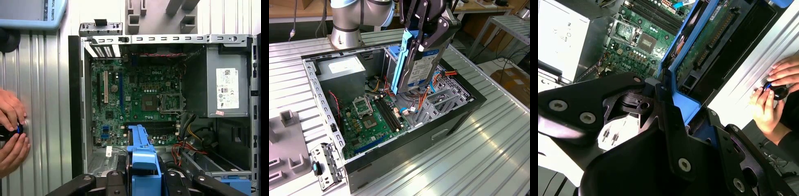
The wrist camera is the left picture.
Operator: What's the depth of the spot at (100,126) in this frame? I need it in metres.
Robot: around 0.446 metres
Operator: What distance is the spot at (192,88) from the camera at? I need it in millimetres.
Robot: around 377 millimetres
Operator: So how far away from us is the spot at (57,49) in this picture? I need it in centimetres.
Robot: around 46.0 centimetres
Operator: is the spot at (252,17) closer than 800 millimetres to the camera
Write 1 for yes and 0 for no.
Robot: 1
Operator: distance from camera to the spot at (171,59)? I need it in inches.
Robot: around 13.8 inches
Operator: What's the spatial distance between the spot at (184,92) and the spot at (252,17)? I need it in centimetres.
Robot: around 30.4 centimetres
